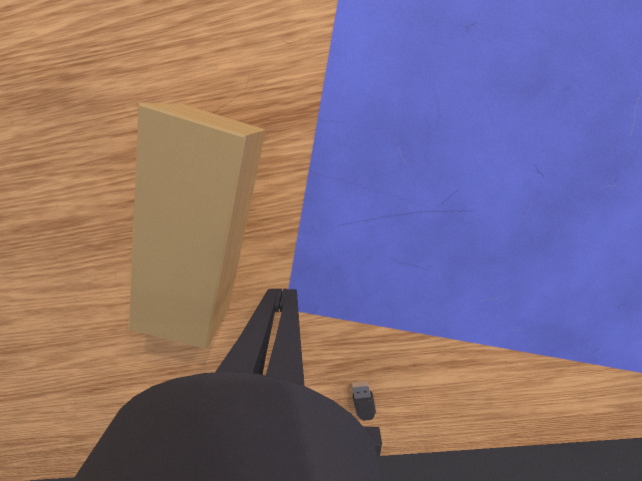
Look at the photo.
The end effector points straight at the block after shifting 3.7 centimeters left and 5.7 centimeters up.
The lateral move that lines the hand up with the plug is 5.5 centimeters right.
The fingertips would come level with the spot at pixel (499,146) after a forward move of 1.2 centimeters.
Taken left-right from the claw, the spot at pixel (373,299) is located 5.8 centimeters right.
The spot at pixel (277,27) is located 13.8 centimeters from the end effector's fingertips.
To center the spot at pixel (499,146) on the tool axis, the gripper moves 11.7 centimeters right and 8.4 centimeters up.
